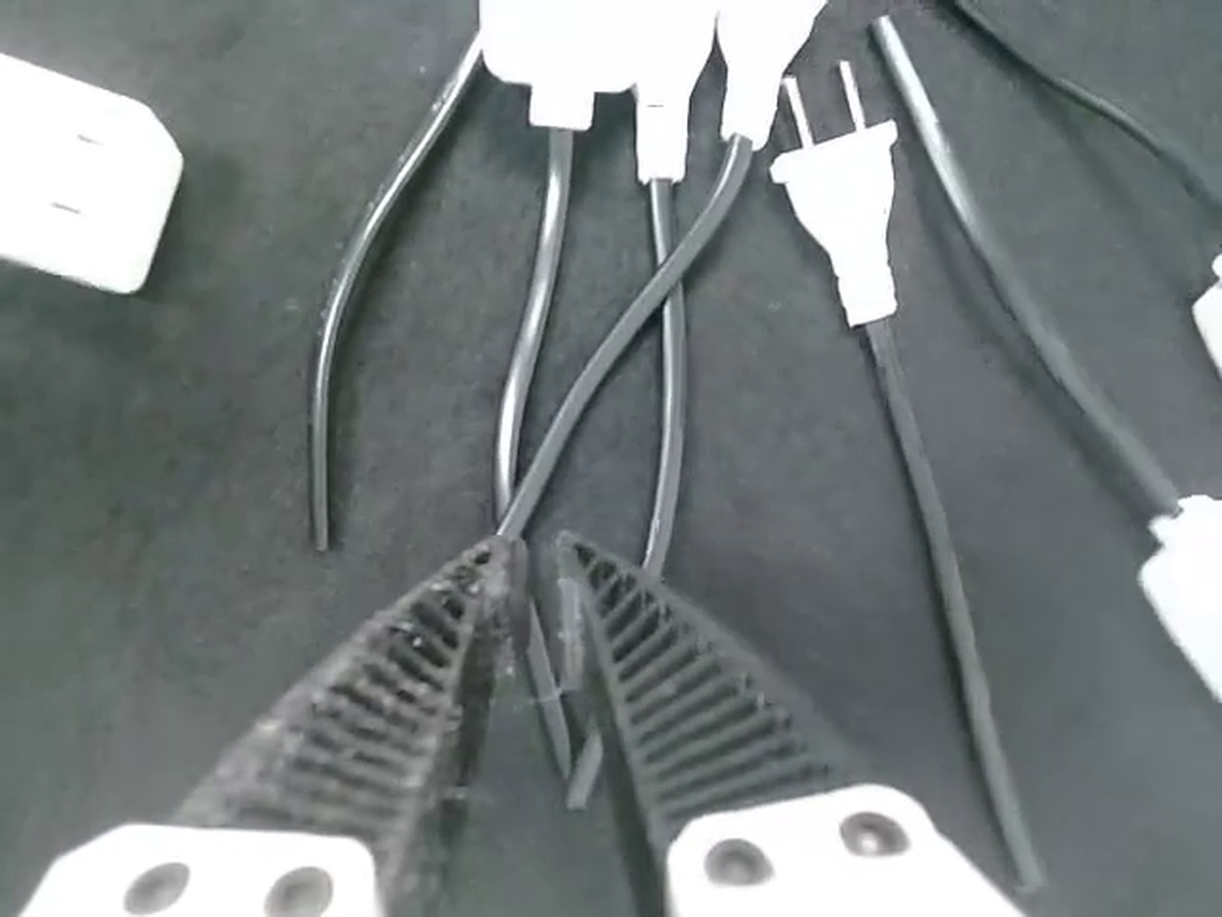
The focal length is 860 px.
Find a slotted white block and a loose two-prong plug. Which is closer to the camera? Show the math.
Slotted white block: pixel (77, 170), depth ≈ 14.0 cm
Loose two-prong plug: pixel (844, 191), depth ≈ 18.0 cm
Comparison: 14.0 < 18.0
Closer to the camera: slotted white block
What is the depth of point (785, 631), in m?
0.185
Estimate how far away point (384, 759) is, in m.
0.087
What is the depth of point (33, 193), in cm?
13.9
